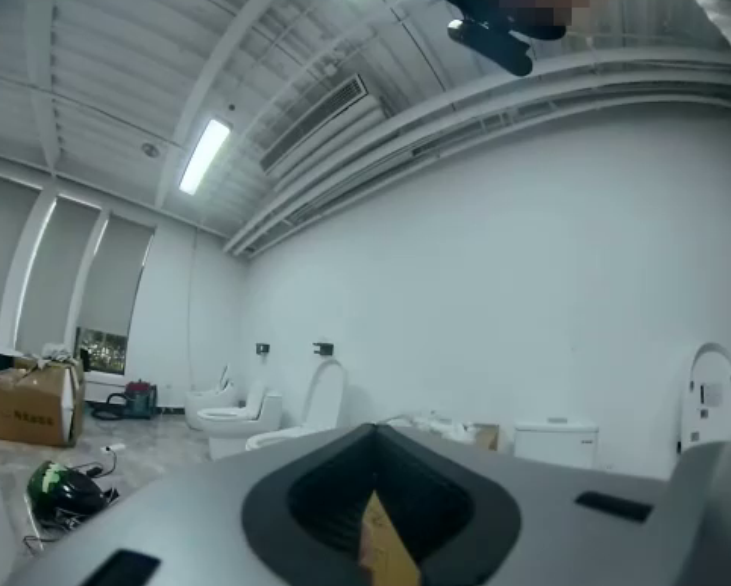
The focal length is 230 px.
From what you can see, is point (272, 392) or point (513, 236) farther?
point (272, 392)

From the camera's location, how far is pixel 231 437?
5.007ft

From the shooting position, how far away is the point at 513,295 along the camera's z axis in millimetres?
1140

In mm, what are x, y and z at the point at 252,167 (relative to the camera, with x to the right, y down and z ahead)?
(-1227, -1386, 2234)

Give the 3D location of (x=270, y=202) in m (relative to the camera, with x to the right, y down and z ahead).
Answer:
(-1.024, -0.992, 2.337)

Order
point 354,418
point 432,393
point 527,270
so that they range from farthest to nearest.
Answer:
point 354,418 → point 432,393 → point 527,270

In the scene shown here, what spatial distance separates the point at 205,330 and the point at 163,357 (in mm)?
707

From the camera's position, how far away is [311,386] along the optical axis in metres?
1.601

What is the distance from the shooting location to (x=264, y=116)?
1.660 m

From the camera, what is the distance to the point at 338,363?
158.2 cm

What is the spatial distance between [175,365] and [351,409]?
265.4cm

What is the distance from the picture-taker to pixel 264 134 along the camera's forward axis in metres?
1.849

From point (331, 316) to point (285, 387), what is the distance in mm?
944

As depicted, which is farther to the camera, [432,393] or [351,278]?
[351,278]

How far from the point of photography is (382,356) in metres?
1.565

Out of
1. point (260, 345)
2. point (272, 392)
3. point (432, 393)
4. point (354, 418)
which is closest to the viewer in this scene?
point (432, 393)

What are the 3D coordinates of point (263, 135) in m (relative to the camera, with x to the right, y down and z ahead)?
(-0.957, -1.494, 1.862)

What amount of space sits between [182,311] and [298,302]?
1907 mm

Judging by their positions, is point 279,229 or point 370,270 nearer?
point 370,270

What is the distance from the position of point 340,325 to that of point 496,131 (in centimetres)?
190.4

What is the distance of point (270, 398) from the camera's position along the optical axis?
178.9 centimetres

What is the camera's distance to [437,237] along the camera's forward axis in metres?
1.538

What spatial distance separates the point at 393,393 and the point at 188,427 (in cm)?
250.8
